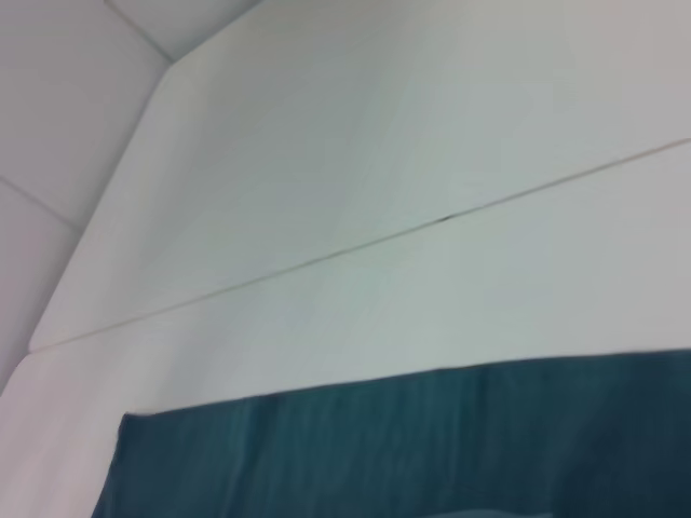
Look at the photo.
**Question:** What's the depth to pixel (406,440), in cm? Tell me briefly.
**Answer:** Approximately 39.8 centimetres.

**Question:** At what distance from the camera does pixel (524,399) appear, in cm? Tell me briefly.
**Answer:** Depth: 35.9 centimetres.

**Question:** Estimate depth: pixel (618,431). In cm, please. Tell me briefly.
**Answer:** Somewhere near 31.5 centimetres.

**Question:** If you stretched a string from pixel (341,101) straight to pixel (406,440), how long would it be, in cm? Tell me briefly.
**Answer:** Roughly 41.5 centimetres in a straight line.

**Question:** Which is nearer to the camera, would you say: pixel (257,127) or pixel (669,108)? Tell me briefly.
**Answer:** Pixel (669,108), by the look of it.

**Question:** How far away does pixel (140,36) sit from the point where this was shot, in cm? Tell me briefly.
**Answer:** 121.3 centimetres or so.

